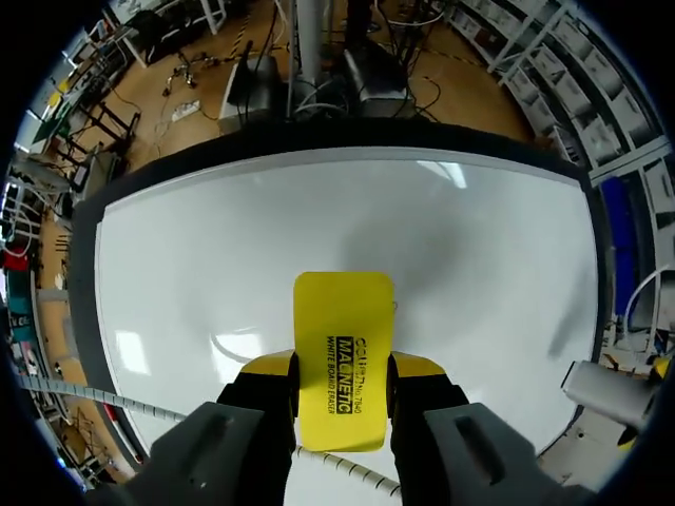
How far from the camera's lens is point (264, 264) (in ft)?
0.61

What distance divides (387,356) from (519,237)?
23.7 cm

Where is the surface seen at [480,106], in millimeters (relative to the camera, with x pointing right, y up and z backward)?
(1048, 1154, -1158)

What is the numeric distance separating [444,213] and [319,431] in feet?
0.69

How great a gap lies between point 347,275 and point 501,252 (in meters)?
0.20

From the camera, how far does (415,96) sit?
1.11 m

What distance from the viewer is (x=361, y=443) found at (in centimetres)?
8.7

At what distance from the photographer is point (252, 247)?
18.7 cm

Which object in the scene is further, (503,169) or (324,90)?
(324,90)

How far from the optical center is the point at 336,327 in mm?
96

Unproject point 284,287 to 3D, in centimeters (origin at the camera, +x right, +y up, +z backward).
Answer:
(-5.0, -2.5, -18.6)

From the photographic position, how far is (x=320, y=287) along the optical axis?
0.10 meters

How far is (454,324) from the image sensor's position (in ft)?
0.63

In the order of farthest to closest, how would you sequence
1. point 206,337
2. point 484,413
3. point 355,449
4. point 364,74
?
1. point 364,74
2. point 206,337
3. point 355,449
4. point 484,413

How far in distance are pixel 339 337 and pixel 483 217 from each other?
208mm

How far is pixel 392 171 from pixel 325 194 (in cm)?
7.1

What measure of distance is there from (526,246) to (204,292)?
36.6 centimetres

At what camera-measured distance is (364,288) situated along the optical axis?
0.10 m

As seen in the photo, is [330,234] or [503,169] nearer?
[330,234]

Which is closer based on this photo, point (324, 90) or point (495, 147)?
point (495, 147)

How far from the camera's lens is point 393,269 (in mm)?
194

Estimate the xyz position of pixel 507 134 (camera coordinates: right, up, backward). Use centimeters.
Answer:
(127.7, 96.0, -116.6)

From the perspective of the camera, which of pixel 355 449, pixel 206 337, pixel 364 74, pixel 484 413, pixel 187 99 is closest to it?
pixel 484 413
